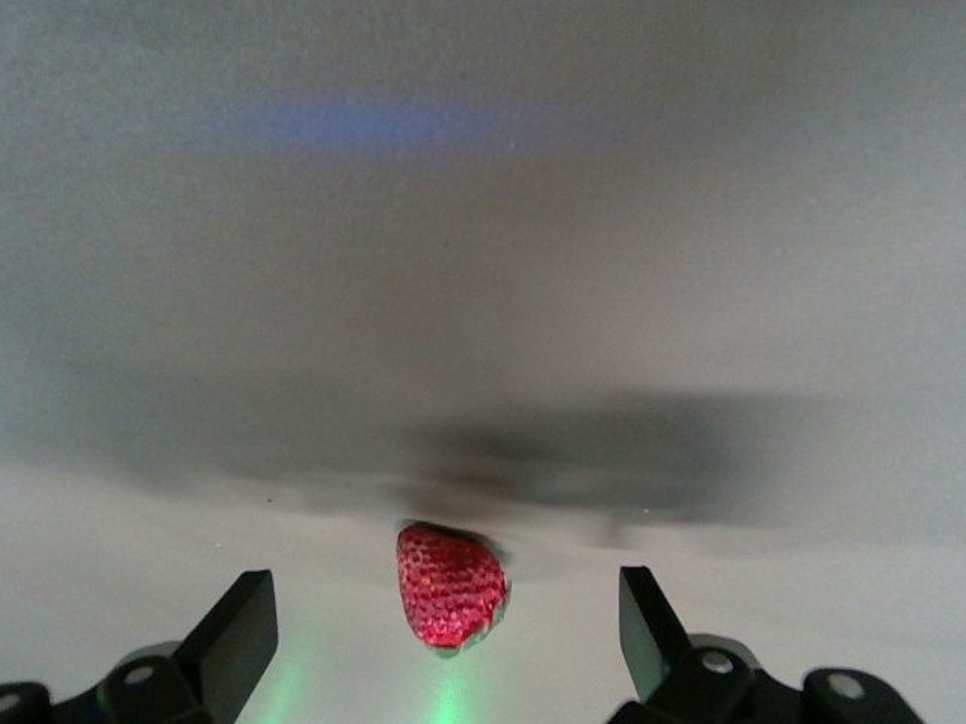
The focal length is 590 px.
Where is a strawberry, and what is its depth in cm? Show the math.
Position in the image: (450, 576)
Opposite edges: (431, 524), (471, 643)
Apparent size = sqrt((471 - 431)**2 + (643 - 524)**2) = 126 px
Physical size ~ 3.6 cm
Distance = focal length * physical size / apparent size = 590 * 3.6 / 126 = 16.9 cm
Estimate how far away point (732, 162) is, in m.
0.087
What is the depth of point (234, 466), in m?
0.172
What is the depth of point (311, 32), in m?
0.083
